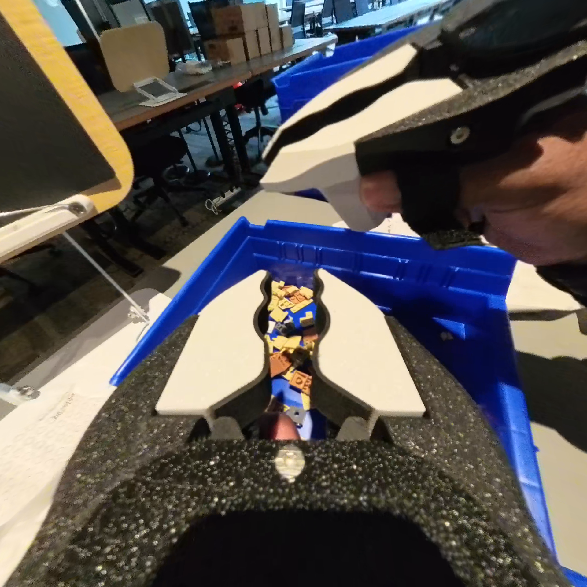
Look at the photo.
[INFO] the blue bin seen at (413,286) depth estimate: 0.273 metres
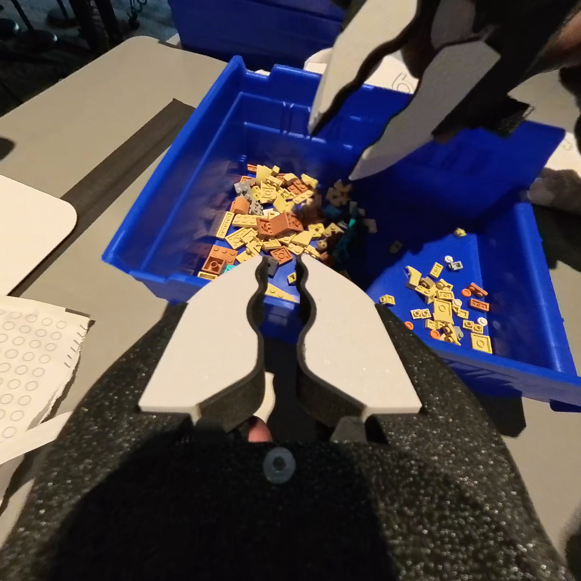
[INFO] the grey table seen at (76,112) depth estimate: 0.313 metres
